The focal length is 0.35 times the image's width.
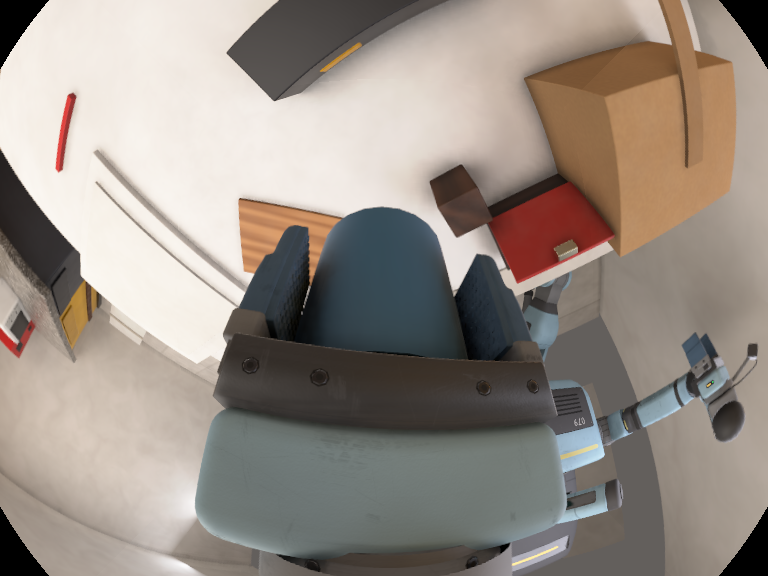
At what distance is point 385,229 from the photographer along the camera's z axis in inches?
4.94

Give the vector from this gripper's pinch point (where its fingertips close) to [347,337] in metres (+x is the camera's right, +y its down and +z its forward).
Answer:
(-0.014, 0.025, -0.048)

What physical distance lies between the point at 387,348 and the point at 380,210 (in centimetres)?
8.4

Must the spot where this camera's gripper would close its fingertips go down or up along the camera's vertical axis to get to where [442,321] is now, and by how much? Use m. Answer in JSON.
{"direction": "down", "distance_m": 0.022}

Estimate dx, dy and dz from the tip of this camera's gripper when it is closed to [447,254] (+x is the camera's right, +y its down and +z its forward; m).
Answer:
(0.119, -0.055, 0.366)

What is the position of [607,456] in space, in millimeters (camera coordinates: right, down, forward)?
(3256, 2455, 2333)

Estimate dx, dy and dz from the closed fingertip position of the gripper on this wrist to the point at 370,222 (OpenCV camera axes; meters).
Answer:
(-0.009, -0.023, 0.000)

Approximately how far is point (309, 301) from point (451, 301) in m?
0.062

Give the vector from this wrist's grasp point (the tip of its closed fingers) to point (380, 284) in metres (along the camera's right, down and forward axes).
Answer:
(-0.004, 0.008, -0.033)

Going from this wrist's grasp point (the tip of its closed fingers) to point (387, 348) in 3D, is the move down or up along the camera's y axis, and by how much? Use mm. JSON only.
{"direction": "down", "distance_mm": 28}

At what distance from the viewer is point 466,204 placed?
1.059 ft

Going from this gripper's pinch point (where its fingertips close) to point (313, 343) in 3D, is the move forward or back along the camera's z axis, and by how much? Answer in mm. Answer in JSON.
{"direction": "back", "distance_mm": 44}

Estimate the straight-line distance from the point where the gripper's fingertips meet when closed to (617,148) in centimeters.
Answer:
26.1

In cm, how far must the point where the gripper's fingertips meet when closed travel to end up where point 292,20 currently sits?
27.0

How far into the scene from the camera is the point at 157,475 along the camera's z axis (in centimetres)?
182.8

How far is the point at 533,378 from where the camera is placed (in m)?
0.069

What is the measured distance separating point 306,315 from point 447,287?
0.063 meters

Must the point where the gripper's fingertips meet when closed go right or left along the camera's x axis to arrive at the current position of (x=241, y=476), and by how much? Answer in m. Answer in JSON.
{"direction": "left", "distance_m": 0.031}

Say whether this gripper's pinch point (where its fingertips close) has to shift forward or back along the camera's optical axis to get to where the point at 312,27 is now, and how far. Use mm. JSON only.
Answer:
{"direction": "forward", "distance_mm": 32}

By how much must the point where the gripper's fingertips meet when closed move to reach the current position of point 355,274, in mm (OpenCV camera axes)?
(-13, 4, -27)
